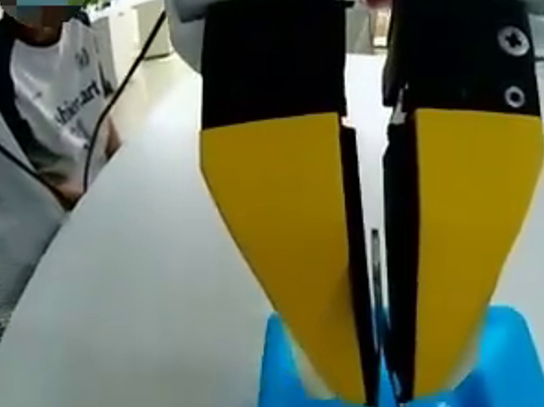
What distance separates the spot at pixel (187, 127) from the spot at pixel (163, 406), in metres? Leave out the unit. 0.362
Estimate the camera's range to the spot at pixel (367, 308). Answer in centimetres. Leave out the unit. 5.7
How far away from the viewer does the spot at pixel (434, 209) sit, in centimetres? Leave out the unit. 5.1
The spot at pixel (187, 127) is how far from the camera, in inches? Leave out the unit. 19.3
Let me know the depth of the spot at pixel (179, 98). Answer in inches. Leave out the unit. 23.1
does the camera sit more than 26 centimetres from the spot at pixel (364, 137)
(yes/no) yes
